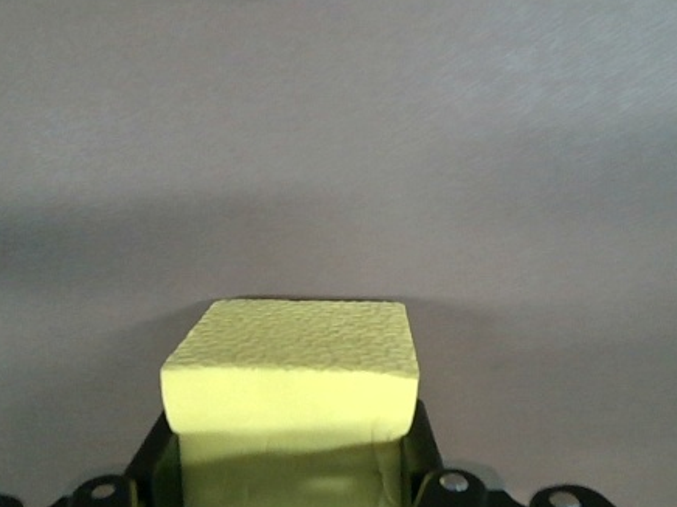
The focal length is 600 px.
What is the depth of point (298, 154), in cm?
19.5
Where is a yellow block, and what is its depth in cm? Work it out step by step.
Position in the image: (291, 396)
Edges: (180, 438), (398, 438)
Apparent size = 398 - 180 = 218 px
Real size: about 4.8 cm
Distance from the camera = focal length * real size / apparent size = 600 * 4.8 / 218 = 13.2 cm
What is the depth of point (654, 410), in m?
0.20
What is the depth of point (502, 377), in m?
0.20
